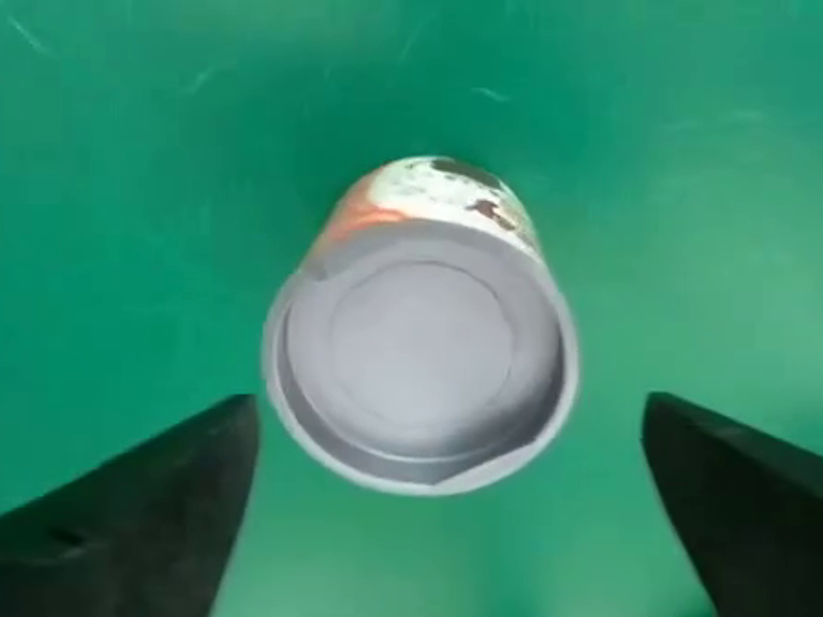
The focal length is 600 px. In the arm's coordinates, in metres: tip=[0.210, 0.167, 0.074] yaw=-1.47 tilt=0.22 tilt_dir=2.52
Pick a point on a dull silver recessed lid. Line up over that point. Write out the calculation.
Dull silver recessed lid: at (424, 353)
Spot straight below the gripper: (469, 353)
Gap right in the image ≈ -0.010 m
Gap up in the image ≈ 0.000 m
Image right, in the arm's axes = (cos(yaw), sin(yaw)) = (cos(-1.47), sin(-1.47)) = (0.101, -0.995)
Image up, in the arm's axes = (-sin(yaw), cos(yaw)) = (0.995, 0.101)
Move = gap right * image right + gap up * image up = -0.010 * (0.101, -0.995) + 0.000 * (0.995, 0.101) = (-0.001, 0.010) m
Target = tip + move = (0.210, 0.167) + (-0.001, 0.010) = (0.209, 0.177) m
Distance to move = sqrt((-0.001)^2 + 0.010^2) = 0.010 m
Lined up before moving (within 0.02 m)? 0.010 < 0.02, so yes
